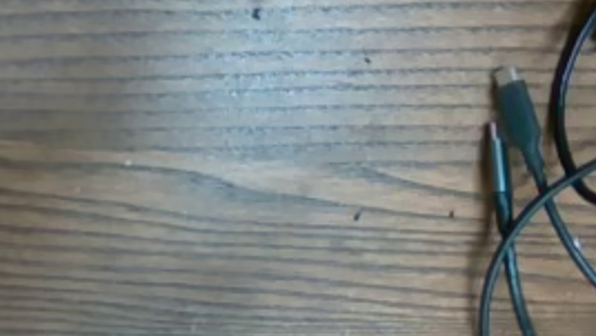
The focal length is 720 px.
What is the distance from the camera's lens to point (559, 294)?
0.973 feet

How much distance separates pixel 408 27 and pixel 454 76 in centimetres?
2.6

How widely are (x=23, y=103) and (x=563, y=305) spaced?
22.5 centimetres

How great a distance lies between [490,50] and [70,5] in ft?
0.51

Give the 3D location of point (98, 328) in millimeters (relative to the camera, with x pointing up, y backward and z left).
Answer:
(-57, -259, 71)

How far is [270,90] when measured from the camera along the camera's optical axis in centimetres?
26.5

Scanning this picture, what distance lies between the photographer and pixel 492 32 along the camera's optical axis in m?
0.28

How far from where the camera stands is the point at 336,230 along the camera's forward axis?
274 mm

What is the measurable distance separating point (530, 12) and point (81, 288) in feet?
0.65

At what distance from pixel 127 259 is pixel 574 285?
18.2 cm

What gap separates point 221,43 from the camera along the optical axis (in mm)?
260

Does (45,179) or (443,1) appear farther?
(443,1)

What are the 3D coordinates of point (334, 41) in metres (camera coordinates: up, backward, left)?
(0.047, -0.268, -0.014)

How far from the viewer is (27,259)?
252 millimetres

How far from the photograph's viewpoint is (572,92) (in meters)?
0.29

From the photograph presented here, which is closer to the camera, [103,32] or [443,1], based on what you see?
[103,32]

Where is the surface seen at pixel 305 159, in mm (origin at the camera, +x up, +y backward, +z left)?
(3, -270, -3)

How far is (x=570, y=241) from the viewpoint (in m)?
0.29

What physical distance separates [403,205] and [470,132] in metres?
0.04

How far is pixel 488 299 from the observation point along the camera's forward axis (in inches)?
11.19
